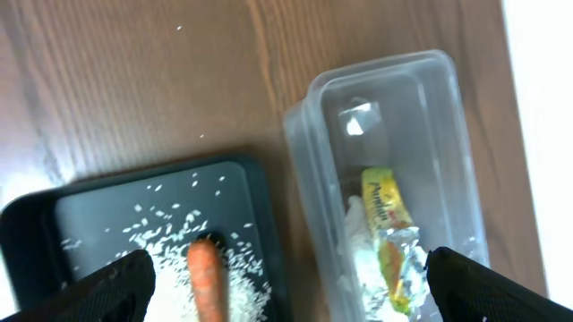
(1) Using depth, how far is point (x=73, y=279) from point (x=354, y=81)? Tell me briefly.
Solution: It comes to 28.1 cm.
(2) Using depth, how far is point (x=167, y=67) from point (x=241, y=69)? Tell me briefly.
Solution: It comes to 6.7 cm.
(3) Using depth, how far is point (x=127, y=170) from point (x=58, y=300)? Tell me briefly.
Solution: It comes to 21.7 cm.
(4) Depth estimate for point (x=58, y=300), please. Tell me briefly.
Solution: About 6.1 cm from the camera.
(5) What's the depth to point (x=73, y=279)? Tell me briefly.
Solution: Roughly 24.3 cm.
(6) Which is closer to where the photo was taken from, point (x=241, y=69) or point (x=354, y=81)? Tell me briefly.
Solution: It looks like point (x=354, y=81) is nearer.
